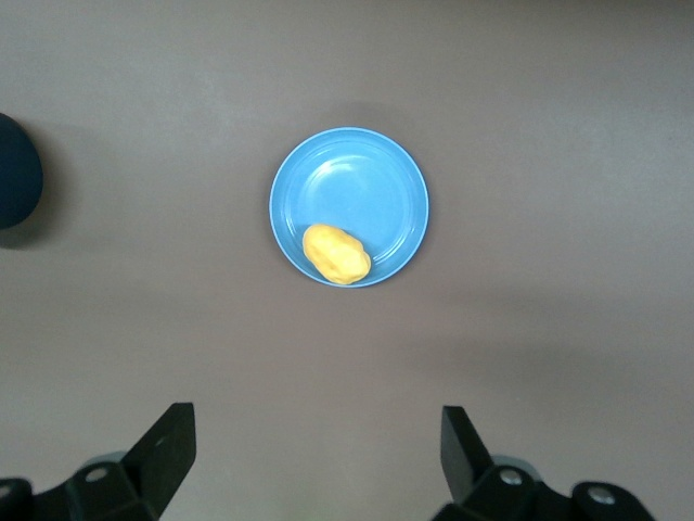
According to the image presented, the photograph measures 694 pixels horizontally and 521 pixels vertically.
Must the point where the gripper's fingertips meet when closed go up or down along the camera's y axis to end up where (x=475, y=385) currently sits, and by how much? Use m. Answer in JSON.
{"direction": "down", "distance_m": 0.111}

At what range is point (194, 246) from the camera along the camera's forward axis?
0.569 m

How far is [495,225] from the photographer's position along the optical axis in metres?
0.542

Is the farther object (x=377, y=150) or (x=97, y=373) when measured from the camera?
(x=97, y=373)

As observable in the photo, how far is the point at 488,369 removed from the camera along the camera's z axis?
1.885 feet

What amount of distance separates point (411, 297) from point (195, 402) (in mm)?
347

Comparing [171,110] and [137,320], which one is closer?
[171,110]

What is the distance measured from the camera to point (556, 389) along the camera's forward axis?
1.885 ft

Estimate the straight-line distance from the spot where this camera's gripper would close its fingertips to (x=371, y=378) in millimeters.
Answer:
437

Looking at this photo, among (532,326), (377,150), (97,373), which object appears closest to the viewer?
(377,150)

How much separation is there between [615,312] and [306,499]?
514 millimetres

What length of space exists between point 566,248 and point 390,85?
1.006ft

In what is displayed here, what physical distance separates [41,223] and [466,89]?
0.596 m

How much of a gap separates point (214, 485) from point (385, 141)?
0.559 m

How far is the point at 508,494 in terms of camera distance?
98 millimetres

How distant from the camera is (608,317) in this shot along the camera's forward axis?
55.4cm

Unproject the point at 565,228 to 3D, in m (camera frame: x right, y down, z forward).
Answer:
(0.278, -0.043, 0.538)

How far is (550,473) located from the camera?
0.596 metres

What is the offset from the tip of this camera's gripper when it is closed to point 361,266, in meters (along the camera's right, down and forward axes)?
(0.025, -0.055, 0.346)

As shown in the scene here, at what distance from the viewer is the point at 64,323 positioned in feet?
1.967

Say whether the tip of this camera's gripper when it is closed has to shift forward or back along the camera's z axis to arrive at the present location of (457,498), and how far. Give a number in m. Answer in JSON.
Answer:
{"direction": "back", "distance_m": 0.036}

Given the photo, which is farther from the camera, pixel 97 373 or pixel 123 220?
pixel 97 373

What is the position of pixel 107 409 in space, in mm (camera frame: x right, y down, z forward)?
(-360, 220, 619)

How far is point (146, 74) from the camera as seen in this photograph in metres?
0.533

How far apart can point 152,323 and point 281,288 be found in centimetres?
19.5

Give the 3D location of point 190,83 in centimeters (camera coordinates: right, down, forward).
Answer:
(-20.4, -22.9, 53.2)

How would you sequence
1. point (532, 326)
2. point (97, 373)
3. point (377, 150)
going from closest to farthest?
point (377, 150) < point (532, 326) < point (97, 373)
